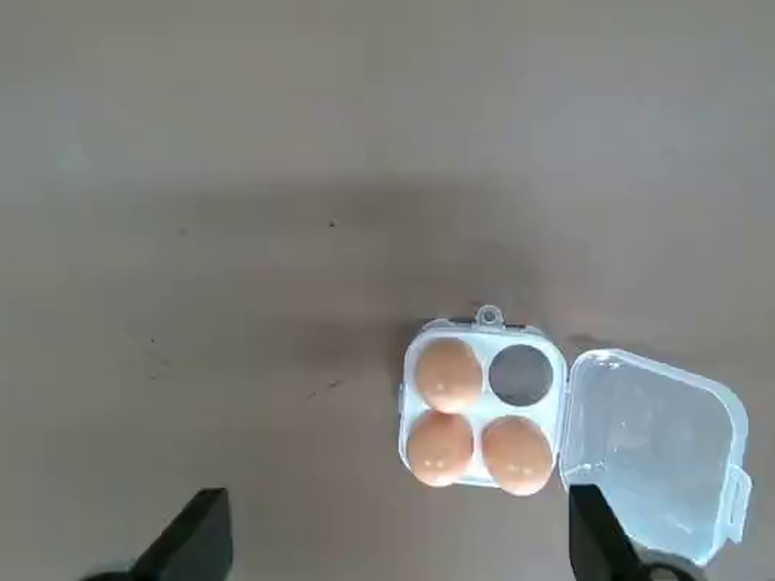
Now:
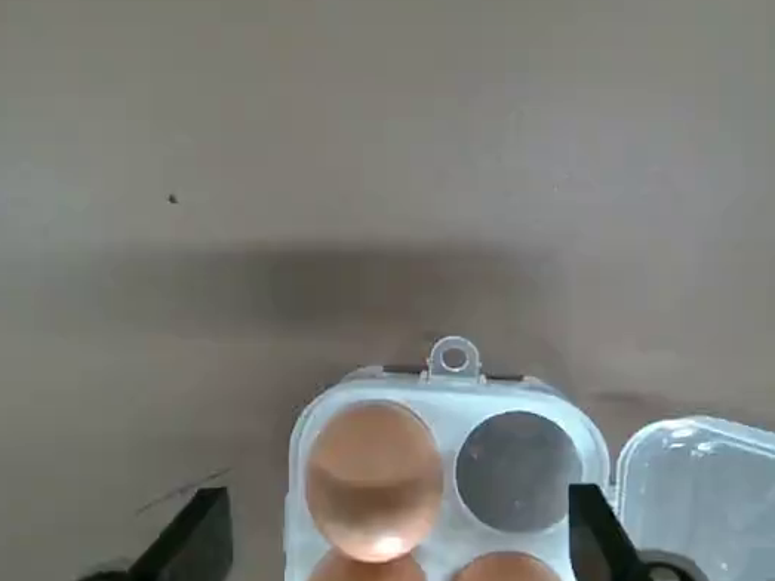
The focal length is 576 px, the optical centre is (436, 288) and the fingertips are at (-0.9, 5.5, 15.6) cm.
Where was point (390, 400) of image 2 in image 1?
[455, 338]
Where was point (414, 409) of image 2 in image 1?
[467, 342]
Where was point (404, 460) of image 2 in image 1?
[462, 368]
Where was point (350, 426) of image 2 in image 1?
[435, 350]
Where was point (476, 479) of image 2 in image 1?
[498, 378]
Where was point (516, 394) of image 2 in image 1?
[520, 336]
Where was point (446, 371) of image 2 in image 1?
[485, 323]
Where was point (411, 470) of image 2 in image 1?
[465, 373]
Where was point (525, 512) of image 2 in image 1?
[524, 395]
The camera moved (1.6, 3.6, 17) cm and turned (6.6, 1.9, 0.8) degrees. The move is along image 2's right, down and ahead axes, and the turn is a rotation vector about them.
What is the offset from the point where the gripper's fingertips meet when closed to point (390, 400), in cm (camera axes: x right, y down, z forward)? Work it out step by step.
Same point in image 1: (455, 338)
Lens distortion: small
Corrected for the turn = (455, 338) rotated by (-6.6, -1.9, -0.8) degrees = (437, 406)
Disparity in x = 437 - 390 = 47 px
Pixels from centre = 437 - 436 = 1 px
Depth = (focal length * move right - pixels from centre * move ahead) / disparity = (576 * 1.6 - 1 * 17) / 47 = (921.6 - 17) / 47 = 904.6 / 47 = 19.2 cm
Right of the camera = (x - centre x) * depth / focal length = (390 - 436) * 19.2 / 576 = -1.5 cm
Down from the camera = (y - centre y) * depth / focal length = (400 - 288) * 19.2 / 576 = 3.7 cm
From the fingertips = (right, down, depth) - fingertips = (-1.5, 3.7, 19.2) - (-0.9, 5.5, 15.6) = (-0.6, -1.8, 3.6) cm
Is that point where the fingertips would close? no
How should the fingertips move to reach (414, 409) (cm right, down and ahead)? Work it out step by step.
Same point in image 1: (467, 342)
Lens distortion: small, but there's too little parallax to triangulate reliably
Estimated depth ~ 18.5 cm
Right of the camera = (x - centre x) * depth / focal length = (414 - 436) * 18.5 / 576 = -0.7 cm
Down from the camera = (y - centre y) * depth / focal length = (409 - 288) * 18.5 / 576 = 3.9 cm
From the fingertips = (right, down, depth) - fingertips = (-0.7, 3.9, 18.5) - (-0.9, 5.5, 15.6) = (0.2, -1.6, 2.9) cm
Is that point where the fingertips would close? no
